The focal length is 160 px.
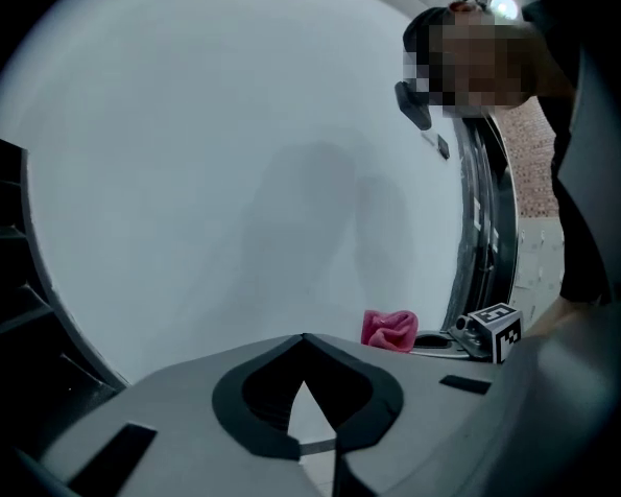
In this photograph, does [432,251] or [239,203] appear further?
[432,251]

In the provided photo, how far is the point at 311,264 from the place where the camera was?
33.8 centimetres

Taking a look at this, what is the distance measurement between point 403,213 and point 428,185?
19.3 cm

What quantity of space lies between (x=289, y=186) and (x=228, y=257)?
0.19 m

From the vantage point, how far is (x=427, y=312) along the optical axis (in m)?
0.46

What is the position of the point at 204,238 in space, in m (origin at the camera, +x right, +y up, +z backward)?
(-0.206, 0.020, -0.269)

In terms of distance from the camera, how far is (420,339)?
0.19m

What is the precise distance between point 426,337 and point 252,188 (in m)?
0.40

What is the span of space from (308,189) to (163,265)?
1.129 feet

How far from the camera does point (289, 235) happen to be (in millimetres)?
322

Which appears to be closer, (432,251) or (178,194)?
(178,194)

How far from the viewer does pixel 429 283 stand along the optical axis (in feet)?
1.52

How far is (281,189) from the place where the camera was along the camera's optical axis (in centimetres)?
31.4

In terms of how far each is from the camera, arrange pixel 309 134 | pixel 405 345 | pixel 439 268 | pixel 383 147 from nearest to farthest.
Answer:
pixel 405 345 < pixel 309 134 < pixel 383 147 < pixel 439 268

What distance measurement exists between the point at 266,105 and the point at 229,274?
1.306ft

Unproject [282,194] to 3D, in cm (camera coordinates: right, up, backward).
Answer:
(-5.8, 11.2, -31.5)

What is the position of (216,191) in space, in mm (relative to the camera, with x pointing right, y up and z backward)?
(-185, 114, -274)

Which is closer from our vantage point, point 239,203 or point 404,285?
point 239,203

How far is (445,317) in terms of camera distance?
0.51 meters

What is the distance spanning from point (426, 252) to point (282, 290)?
469 mm

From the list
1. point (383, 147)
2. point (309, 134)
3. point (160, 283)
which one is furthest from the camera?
point (383, 147)

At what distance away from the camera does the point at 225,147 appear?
27.4 cm

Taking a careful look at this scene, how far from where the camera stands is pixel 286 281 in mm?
322
